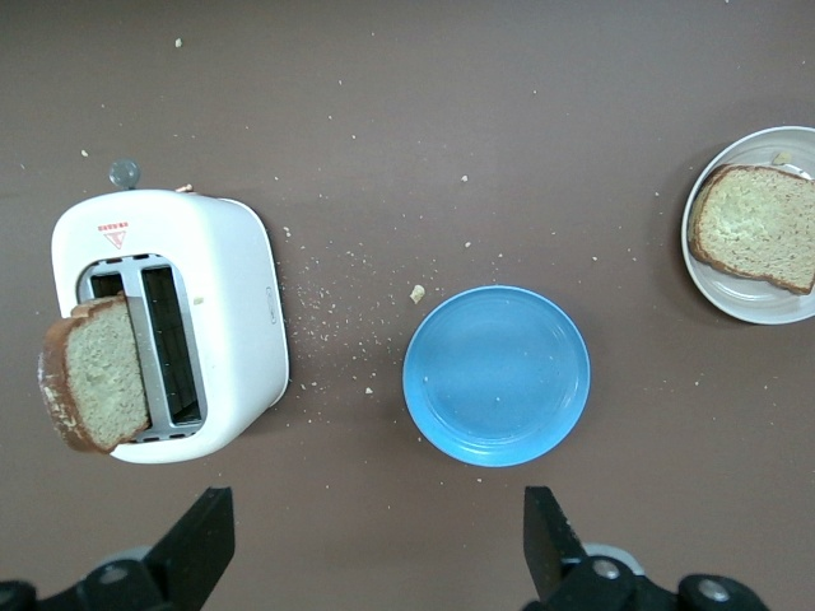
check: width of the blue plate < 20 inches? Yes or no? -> Yes.
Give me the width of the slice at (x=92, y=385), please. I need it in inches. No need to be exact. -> Around 3 inches.
